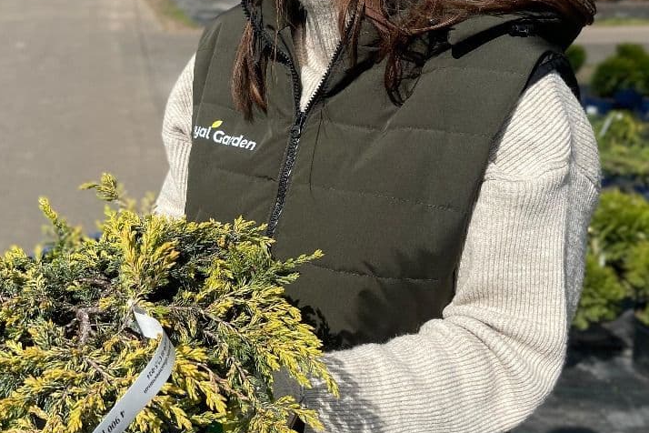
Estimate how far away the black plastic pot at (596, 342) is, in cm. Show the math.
Opposite edges: (567, 352), (626, 345)
Actual size ≈ 27.1 cm
Apparent size = √((626 - 567)² + (352 - 345)²) = 59 px
Focal length ≈ 850 px
Distance from the camera = focal length · actual size / apparent size = 850 · 27.1 / 59 = 390.4 cm
